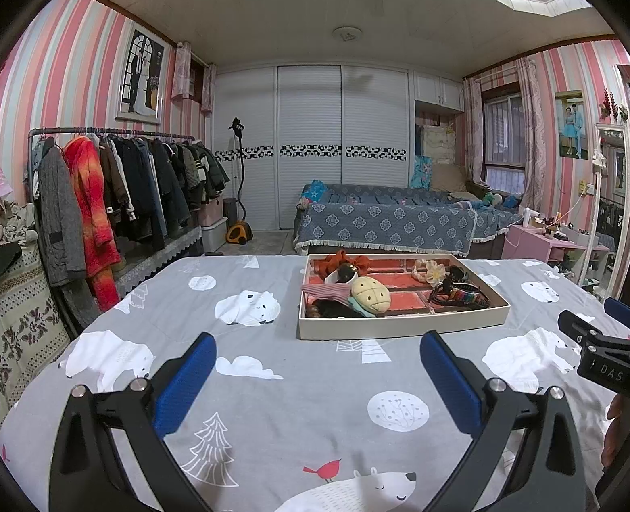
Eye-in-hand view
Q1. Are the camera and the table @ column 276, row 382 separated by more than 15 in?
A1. No.

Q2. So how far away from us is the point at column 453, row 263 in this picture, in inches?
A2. Looks like 19.7 in.

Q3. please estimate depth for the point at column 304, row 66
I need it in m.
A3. The point at column 304, row 66 sits about 2.855 m away.

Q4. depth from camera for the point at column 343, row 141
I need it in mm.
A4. Approximately 3270 mm.

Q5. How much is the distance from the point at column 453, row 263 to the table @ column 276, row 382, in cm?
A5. I get 45.6 cm.

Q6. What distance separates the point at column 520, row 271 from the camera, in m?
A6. The camera is 0.475 m from the point at column 520, row 271.

